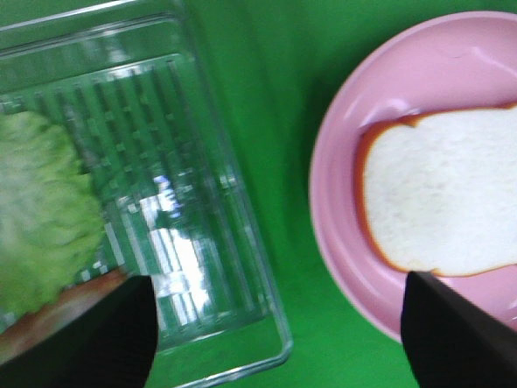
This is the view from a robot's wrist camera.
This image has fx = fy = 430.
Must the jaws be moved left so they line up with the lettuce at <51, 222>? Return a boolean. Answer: True
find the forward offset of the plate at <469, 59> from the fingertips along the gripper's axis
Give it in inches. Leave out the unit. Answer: 7.0
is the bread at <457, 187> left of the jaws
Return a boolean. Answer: False
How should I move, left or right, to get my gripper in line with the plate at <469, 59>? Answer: right
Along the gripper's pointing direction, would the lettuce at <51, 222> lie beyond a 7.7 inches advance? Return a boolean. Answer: False
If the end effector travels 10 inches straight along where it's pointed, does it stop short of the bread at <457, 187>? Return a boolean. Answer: False
